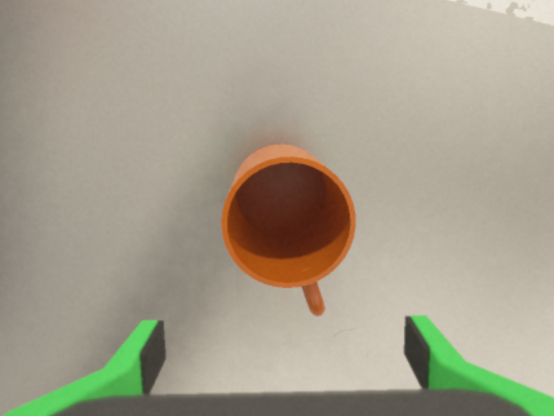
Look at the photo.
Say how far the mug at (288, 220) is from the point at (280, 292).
0.059m
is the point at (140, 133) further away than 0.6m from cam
No
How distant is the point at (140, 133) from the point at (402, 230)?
0.209m
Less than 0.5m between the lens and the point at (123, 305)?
Yes
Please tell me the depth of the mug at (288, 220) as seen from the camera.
0.344m
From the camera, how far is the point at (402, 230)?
0.353m
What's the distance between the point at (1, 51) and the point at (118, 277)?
0.178m
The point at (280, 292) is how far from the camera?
0.359m
